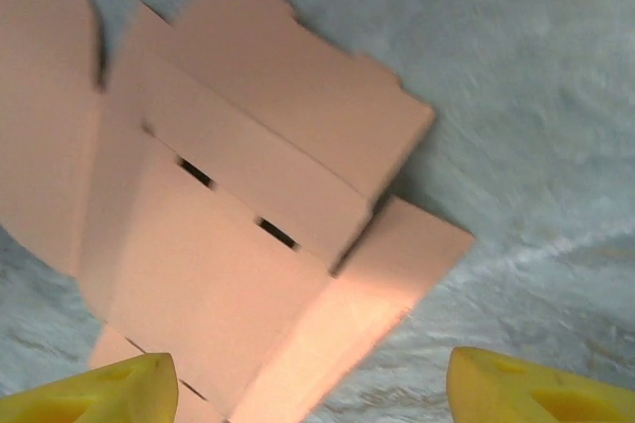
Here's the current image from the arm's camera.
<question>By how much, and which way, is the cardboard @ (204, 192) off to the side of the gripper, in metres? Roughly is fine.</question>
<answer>For the cardboard @ (204, 192): 0.05m to the left.</answer>
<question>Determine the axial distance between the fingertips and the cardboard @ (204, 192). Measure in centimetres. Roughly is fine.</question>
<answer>Something like 10cm.</answer>
